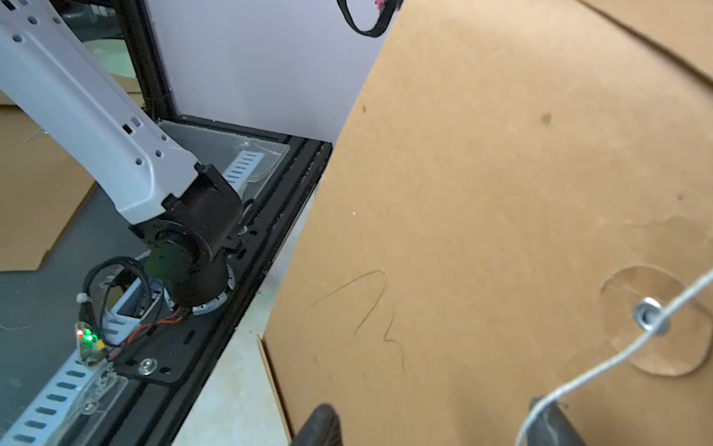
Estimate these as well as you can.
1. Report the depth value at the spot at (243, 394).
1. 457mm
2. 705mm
1.
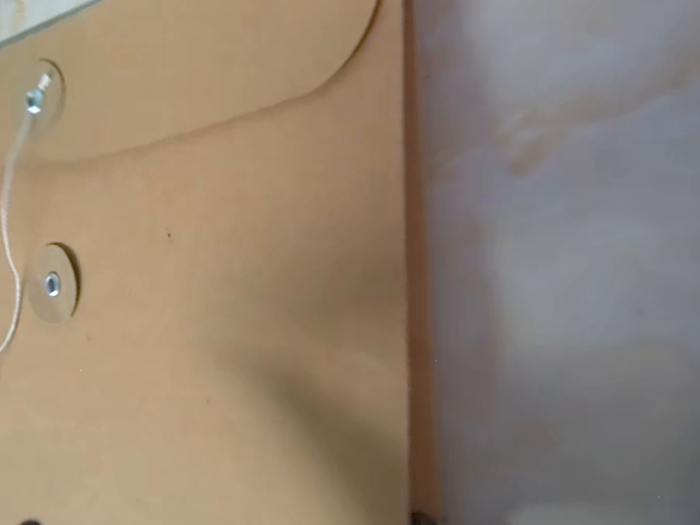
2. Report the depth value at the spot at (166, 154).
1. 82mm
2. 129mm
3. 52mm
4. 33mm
2.
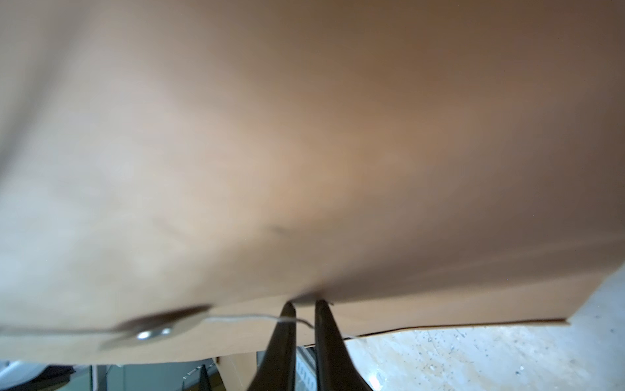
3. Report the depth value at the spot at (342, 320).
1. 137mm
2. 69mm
1.
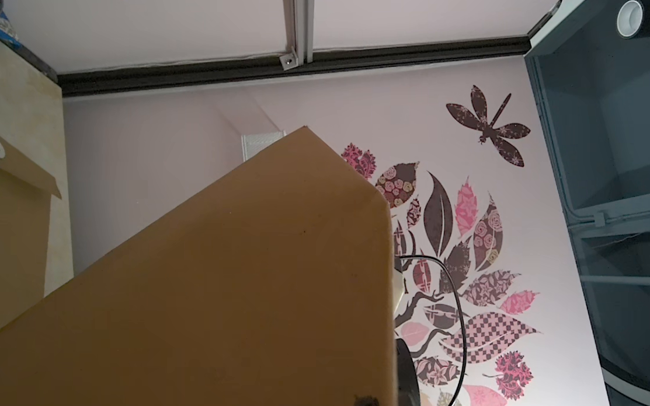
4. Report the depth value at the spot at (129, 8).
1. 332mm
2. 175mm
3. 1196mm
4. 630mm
4.
